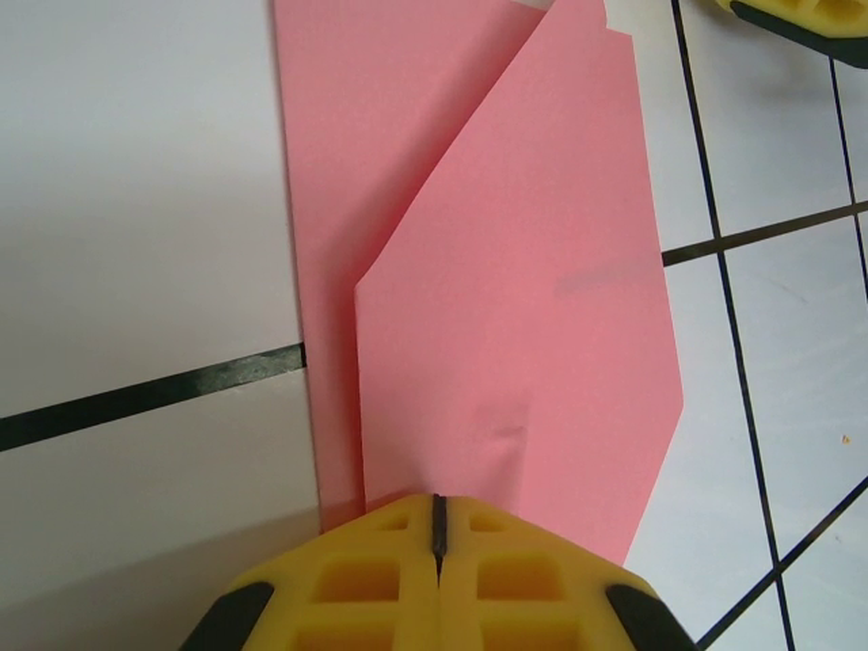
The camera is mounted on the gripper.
Robot, how far are your fingertips from the pink paper sheet at (x=516, y=312) (cm)? No need to be exact. Format: JSON
Answer:
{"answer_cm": 4}
